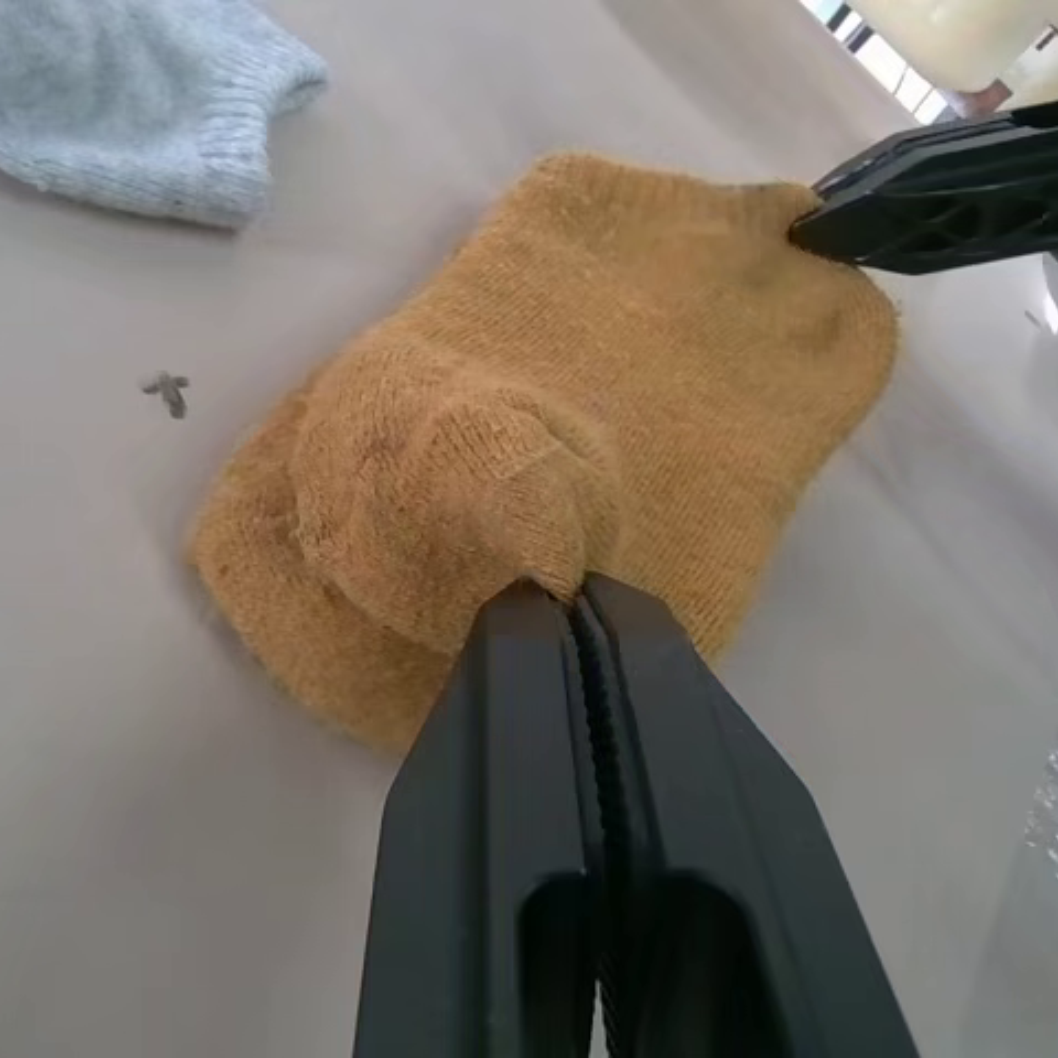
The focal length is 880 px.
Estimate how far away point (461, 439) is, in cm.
10.1
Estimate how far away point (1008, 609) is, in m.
0.237
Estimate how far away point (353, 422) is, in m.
0.119
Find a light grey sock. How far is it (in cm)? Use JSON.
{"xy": [117, 104], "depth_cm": 15.1}
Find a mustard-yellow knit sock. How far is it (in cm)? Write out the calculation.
Position in the image: (618, 386)
Opposite edges: (415, 298), (731, 636)
Span in pixels = √((731 − 415)² + (636 − 298)²) = 463 px
Actual span ≈ 8.4 cm
Distance = focal length × actual span ÷ span in pixels = 880 × 8.4 ÷ 463 = 16.0 cm
